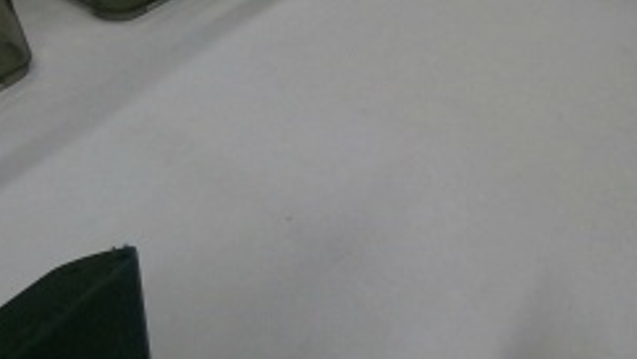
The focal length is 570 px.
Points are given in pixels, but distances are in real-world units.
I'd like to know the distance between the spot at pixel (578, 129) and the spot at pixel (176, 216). About 136 millimetres, straight-line.
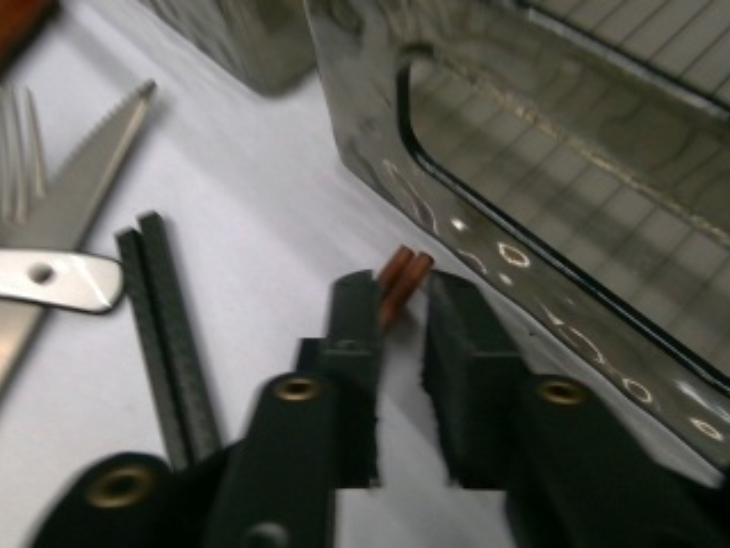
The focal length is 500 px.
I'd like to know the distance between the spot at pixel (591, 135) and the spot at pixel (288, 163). About 102 millimetres, straight-line.
